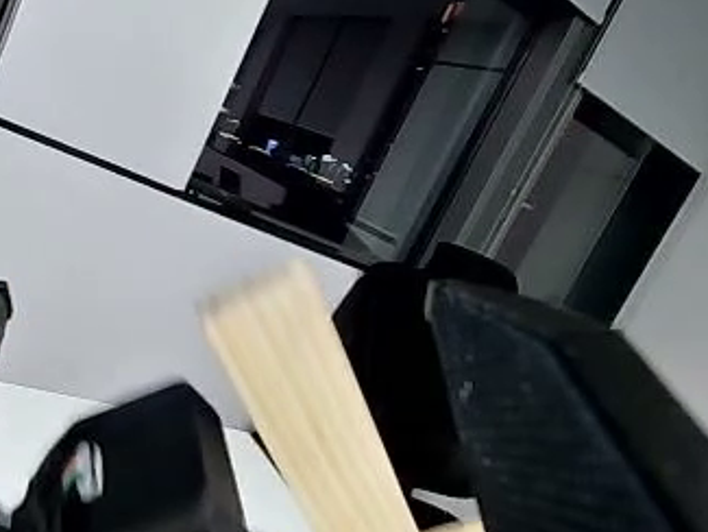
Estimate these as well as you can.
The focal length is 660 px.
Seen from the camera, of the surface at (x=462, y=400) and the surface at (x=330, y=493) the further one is the surface at (x=330, y=493).
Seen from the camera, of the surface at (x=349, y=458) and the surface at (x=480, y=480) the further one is the surface at (x=349, y=458).
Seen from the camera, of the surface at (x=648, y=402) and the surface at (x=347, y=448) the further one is the surface at (x=347, y=448).
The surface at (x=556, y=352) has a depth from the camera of eight centimetres.
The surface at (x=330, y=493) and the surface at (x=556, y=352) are eleven centimetres apart.
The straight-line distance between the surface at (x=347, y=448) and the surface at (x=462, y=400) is eight centimetres.
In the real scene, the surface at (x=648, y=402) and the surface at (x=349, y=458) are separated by eleven centimetres, point to point.
